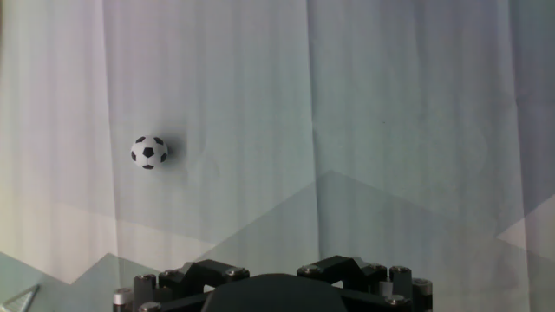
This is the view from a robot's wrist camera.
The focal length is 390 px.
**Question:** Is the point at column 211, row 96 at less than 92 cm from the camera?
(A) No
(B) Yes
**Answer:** B

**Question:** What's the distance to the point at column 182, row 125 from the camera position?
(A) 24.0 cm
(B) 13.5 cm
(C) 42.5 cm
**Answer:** C

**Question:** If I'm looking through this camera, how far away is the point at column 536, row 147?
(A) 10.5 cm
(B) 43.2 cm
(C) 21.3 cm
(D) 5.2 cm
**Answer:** B

